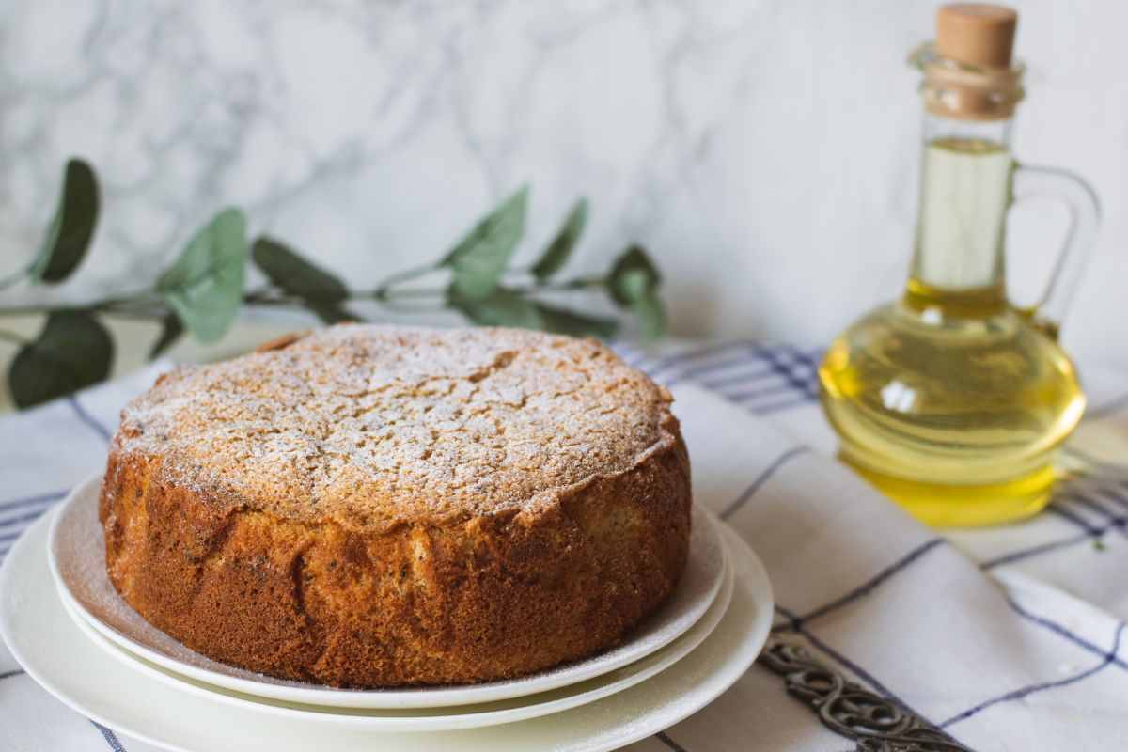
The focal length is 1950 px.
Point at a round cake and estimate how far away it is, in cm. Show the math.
Pixel: (397, 505)
Endpoints: (103, 514), (686, 496)
Size in pixels = √((686 − 103)² + (514 − 496)²) = 583 px
Real size ≈ 19.6 cm
Depth = focal length × real size / size in pixels = 1950 × 19.6 / 583 = 65.6 cm
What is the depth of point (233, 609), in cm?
64.4
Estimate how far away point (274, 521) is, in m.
0.64
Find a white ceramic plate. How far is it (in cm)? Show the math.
Pixel: (176, 659)
Endpoints: (72, 604), (695, 622)
Size in pixels = √((695 − 72)² + (622 − 604)²) = 623 px
Real size ≈ 21.2 cm
Depth = focal length × real size / size in pixels = 1950 × 21.2 / 623 = 66.4 cm
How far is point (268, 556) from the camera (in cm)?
63.8
